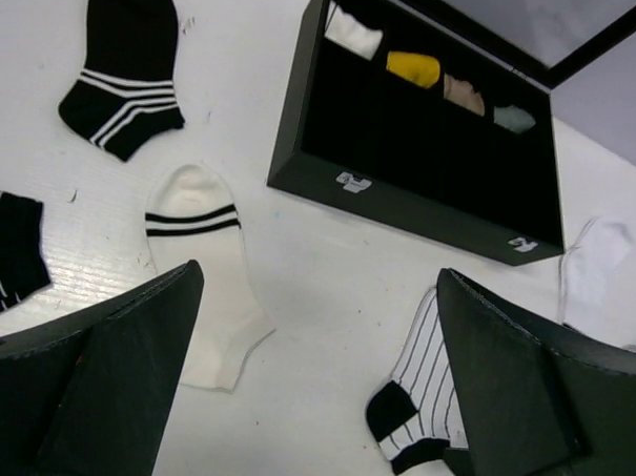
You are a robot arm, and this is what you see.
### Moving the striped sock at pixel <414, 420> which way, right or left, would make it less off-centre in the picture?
left

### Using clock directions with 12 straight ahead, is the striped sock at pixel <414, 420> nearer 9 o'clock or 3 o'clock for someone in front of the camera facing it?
9 o'clock

